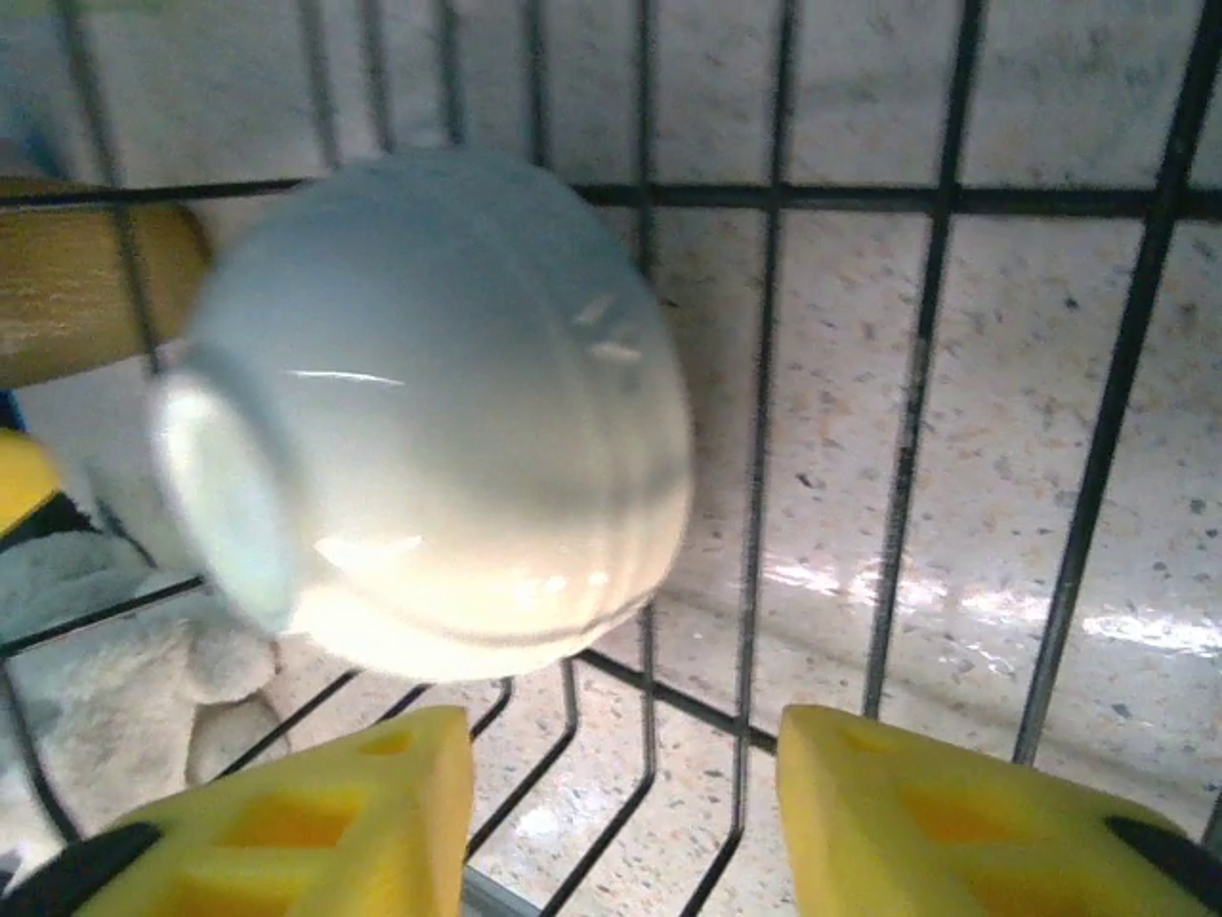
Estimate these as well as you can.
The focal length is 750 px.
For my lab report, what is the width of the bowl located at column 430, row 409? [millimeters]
100 millimeters wide.

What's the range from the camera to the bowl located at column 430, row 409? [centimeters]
It's 11.1 centimeters away.

